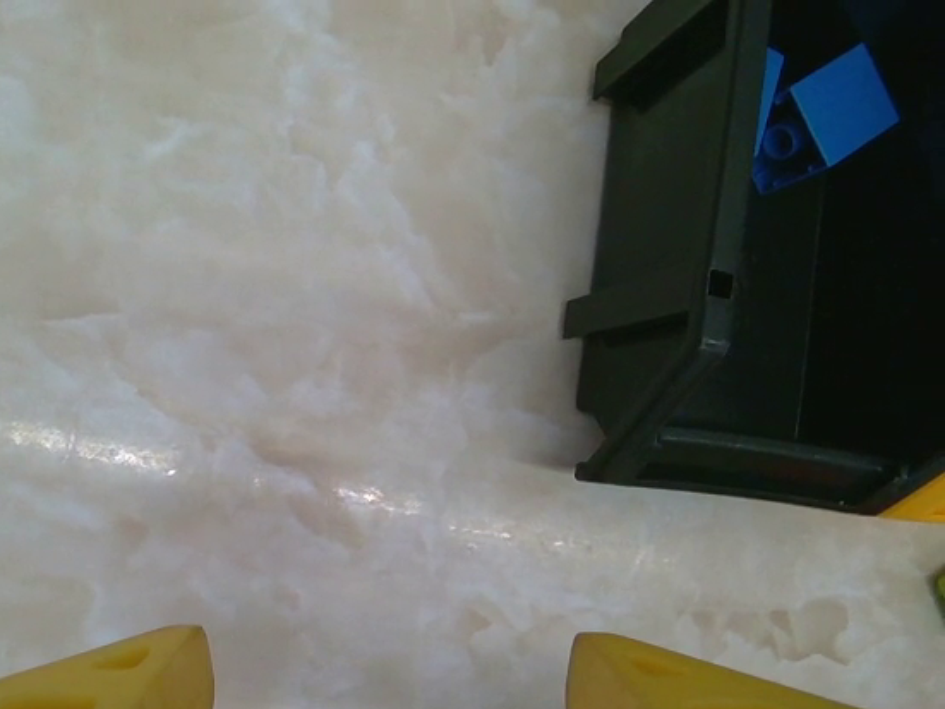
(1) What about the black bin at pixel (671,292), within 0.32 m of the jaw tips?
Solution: Yep.
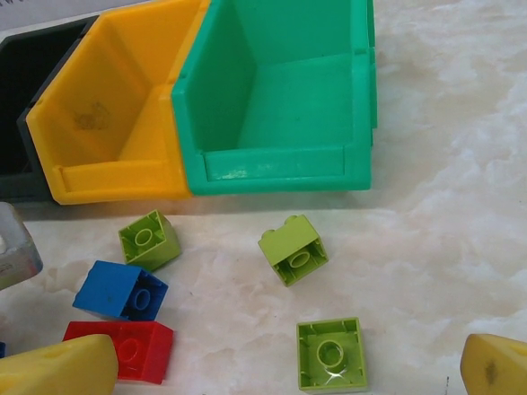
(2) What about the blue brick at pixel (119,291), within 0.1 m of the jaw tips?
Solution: Nope.
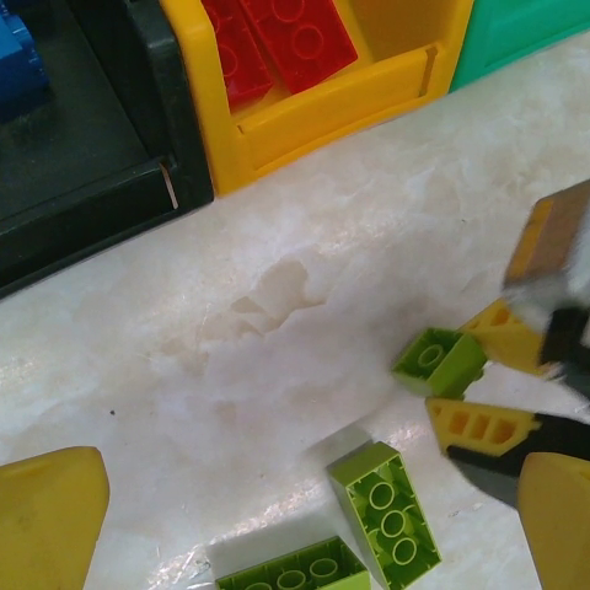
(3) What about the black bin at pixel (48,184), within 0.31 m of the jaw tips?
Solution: Yep.
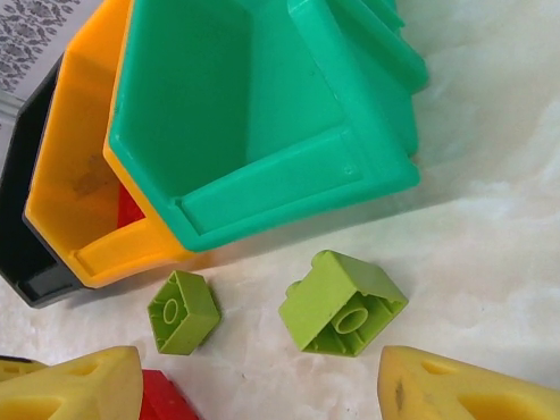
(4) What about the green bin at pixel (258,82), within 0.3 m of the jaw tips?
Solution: Yep.
